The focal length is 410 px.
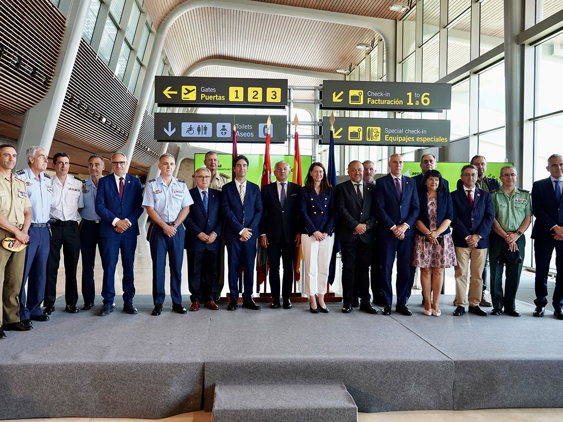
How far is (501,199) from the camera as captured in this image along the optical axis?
14.0 ft

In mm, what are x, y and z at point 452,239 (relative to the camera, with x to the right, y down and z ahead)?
(1721, 287, 4215)

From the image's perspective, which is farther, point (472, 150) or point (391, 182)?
point (472, 150)

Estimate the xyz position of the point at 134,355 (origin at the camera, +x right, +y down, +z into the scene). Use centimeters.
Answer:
(-98, 96, 267)

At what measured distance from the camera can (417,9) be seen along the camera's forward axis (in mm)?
12506

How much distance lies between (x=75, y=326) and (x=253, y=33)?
13709mm

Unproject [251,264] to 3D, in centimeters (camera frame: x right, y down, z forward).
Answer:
(-31, 54, 415)

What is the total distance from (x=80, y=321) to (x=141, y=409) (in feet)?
4.35

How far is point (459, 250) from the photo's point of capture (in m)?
4.19

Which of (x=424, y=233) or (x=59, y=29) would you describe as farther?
(x=59, y=29)

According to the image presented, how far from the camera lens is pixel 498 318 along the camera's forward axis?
3.98 m

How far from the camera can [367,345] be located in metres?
3.01

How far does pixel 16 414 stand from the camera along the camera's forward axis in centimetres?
250

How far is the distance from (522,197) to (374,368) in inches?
107

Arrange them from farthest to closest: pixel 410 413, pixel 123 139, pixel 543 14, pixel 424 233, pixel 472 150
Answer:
pixel 123 139, pixel 472 150, pixel 543 14, pixel 424 233, pixel 410 413

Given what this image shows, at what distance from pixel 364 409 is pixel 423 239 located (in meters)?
1.87

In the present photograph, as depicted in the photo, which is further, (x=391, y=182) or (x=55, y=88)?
(x=55, y=88)

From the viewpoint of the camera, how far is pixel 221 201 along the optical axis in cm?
413

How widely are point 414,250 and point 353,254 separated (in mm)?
598

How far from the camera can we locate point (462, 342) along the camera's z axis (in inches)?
124

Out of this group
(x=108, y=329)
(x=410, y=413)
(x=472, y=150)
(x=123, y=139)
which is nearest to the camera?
(x=410, y=413)

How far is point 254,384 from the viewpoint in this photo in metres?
2.63

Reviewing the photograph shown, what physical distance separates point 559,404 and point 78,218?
13.8ft
